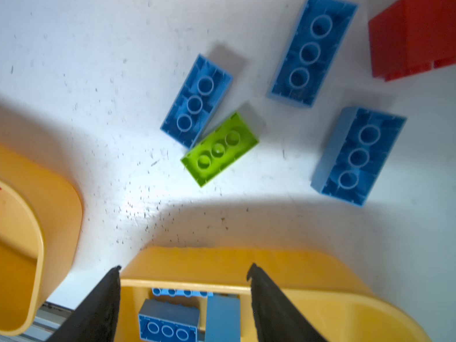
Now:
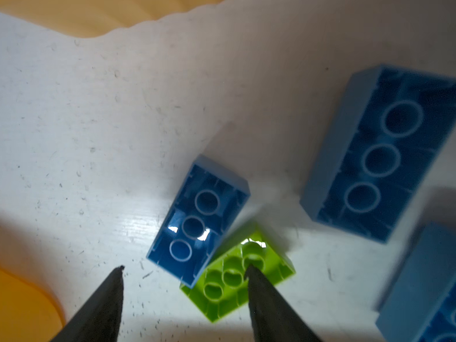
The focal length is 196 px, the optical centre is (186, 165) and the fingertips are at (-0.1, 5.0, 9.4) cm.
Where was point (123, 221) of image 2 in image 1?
[141, 118]
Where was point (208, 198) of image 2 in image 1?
[206, 82]
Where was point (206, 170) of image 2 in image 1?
[206, 60]
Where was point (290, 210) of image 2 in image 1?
[259, 104]
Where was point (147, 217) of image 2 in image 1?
[160, 114]
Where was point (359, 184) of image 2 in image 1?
[298, 69]
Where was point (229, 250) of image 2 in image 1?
[217, 130]
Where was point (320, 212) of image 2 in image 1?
[275, 90]
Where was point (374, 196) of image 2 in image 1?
[306, 76]
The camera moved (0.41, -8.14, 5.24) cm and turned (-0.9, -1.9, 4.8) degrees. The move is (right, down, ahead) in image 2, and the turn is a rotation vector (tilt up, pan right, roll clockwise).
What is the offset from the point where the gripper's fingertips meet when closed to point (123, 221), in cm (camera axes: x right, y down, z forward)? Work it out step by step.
Same point in image 1: (141, 118)
Lens distortion: small
With the camera's turn undone = (141, 118) rotated by (0.9, 1.9, -4.8) degrees = (144, 119)
Disparity in y = 119 - 221 = -102 px
Pixels from centre = 119 - 165 = -46 px
Depth = (focal length * move down - pixels from centre * move ahead) / disparity = (196 * (-8.14) - (-46) * 5.24) / (-102) = (-1595.44 - (-241.04)) / (-102) = -1354.4 / (-102) = 13.3 cm
Right of the camera ~ -4.3 cm
Down from the camera ~ 3.5 cm
Offset = (right, down, depth) - fingertips = (-4.3, 3.5, 13.3) - (-0.1, 5.0, 9.4) = (-4.2, -1.5, 3.9) cm
If I closed now, would that point be between the fingertips? no
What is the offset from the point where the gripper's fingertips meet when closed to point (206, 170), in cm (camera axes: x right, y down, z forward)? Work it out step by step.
Same point in image 1: (206, 60)
Lens distortion: small, but non-square pixels can throw off triangulation
Estimated depth ~ 9.9 cm
Right of the camera = (x - centre x) * depth / focal length = (206 - 186) * 9.9 / 196 = 1.0 cm
Down from the camera = (y - centre y) * depth / focal length = (170 - 165) * 9.9 / 196 = 0.3 cm
Offset = (right, down, depth) - fingertips = (1.0, 0.3, 9.9) - (-0.1, 5.0, 9.4) = (1.1, -4.7, 0.5) cm
If I closed now, would that point be between the fingertips? no
